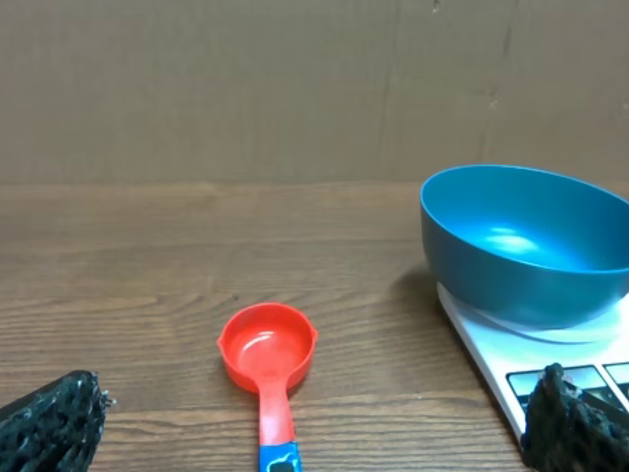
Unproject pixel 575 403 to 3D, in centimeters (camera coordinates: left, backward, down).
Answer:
(-4.8, -8.2, 3.1)

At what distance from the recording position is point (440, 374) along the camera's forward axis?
321mm

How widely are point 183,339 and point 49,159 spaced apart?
0.371m

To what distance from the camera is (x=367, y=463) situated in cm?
26.2

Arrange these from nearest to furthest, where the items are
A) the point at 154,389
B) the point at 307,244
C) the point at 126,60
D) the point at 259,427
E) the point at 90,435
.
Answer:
the point at 90,435 → the point at 259,427 → the point at 154,389 → the point at 307,244 → the point at 126,60

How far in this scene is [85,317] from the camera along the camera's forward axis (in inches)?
14.39

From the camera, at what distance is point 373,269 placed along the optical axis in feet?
1.434

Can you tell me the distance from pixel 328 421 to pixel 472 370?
0.116m

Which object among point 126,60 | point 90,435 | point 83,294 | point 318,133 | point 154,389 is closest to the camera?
point 90,435

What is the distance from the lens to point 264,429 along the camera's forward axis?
0.843ft

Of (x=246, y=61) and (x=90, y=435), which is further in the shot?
(x=246, y=61)

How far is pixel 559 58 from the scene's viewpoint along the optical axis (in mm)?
567

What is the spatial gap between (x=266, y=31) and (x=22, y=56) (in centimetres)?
27.7

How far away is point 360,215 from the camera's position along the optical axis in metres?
0.538

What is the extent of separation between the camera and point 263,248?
465 millimetres

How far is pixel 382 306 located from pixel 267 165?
0.292 meters

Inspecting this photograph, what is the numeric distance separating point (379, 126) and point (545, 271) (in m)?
0.370

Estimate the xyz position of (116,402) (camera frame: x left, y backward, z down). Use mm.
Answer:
(129, -295, 109)

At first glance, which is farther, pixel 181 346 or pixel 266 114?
pixel 266 114

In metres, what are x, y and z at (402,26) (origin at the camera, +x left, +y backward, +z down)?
(-0.106, -0.533, -0.249)

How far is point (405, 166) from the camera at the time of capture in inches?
24.52

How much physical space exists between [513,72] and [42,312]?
587mm

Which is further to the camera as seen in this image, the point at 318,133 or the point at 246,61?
the point at 318,133
